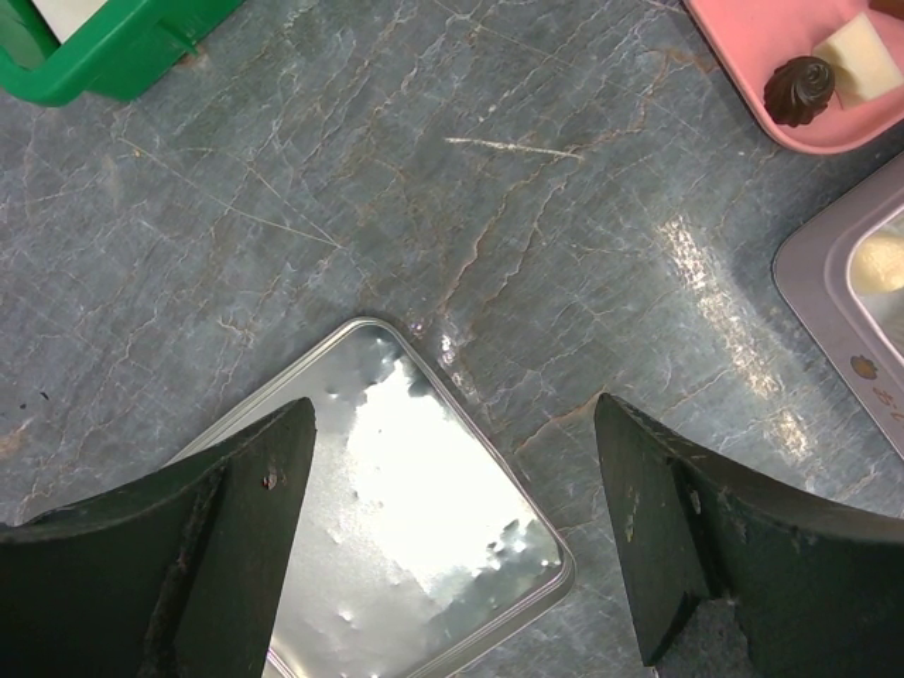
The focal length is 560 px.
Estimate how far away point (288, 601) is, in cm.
31.2
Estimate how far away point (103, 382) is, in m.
0.303
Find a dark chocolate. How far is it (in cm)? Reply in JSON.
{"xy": [800, 86], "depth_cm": 24.2}
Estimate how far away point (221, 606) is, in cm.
9.1
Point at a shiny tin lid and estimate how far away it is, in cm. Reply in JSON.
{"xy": [410, 521], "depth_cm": 30.0}
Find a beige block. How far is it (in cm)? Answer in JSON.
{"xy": [862, 60], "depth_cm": 23.6}
